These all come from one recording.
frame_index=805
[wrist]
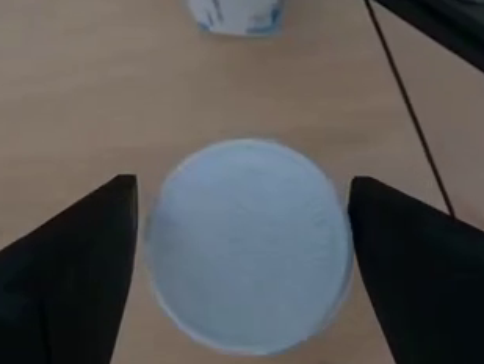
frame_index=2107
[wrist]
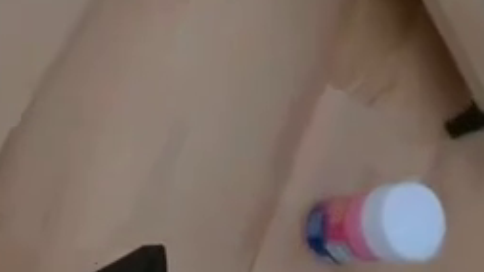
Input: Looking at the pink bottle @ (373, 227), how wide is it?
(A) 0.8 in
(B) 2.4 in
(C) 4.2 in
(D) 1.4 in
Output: D
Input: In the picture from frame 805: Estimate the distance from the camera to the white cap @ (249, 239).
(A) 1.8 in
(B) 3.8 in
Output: B
